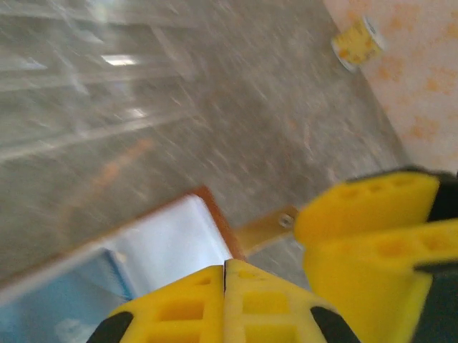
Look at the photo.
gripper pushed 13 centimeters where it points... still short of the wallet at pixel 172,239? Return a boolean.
False
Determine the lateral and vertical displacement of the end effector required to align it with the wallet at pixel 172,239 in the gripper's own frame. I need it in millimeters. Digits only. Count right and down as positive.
-36, 45
